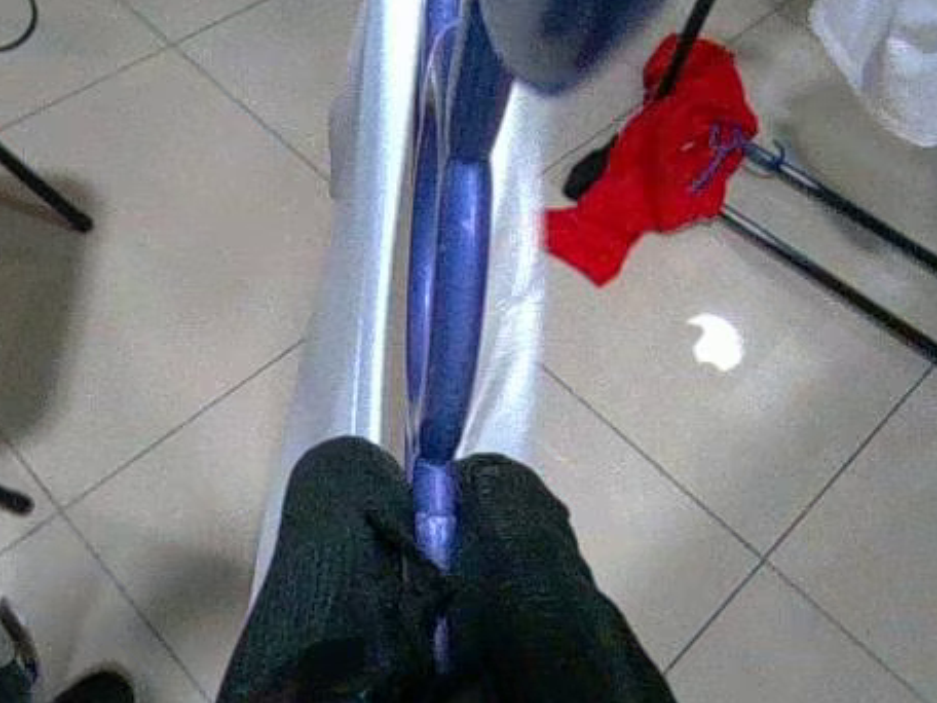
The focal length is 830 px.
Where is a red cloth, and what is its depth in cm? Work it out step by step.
Pixel: (672, 163)
Edge pixels: (618, 138), (720, 205)
Span in the image = √((720 − 618)² + (205 − 138)²) = 122 px
Actual span ≈ 15.6 cm
Depth = focal length × actual span ÷ span in the image = 830 × 15.6 ÷ 122 = 106.1 cm
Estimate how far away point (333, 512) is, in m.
0.075
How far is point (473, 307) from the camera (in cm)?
9.6
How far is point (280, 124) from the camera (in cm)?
116.7
